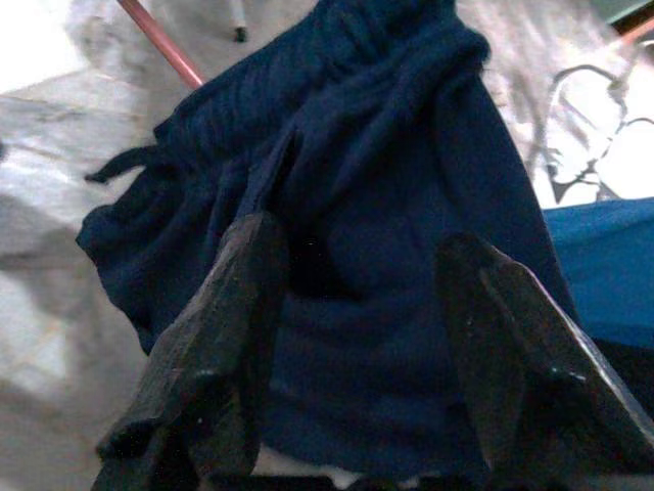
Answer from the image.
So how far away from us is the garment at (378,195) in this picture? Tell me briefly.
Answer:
The range from the camera to the garment at (378,195) is 109 millimeters.
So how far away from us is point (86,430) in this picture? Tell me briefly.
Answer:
The range from the camera to point (86,430) is 654 millimeters.
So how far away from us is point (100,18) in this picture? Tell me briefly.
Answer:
The range from the camera to point (100,18) is 806 millimeters.
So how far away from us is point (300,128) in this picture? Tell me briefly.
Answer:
The range from the camera to point (300,128) is 109 millimeters.
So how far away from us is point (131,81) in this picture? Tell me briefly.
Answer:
The range from the camera to point (131,81) is 806 millimeters.
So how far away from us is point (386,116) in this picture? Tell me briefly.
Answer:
The range from the camera to point (386,116) is 98 millimeters.
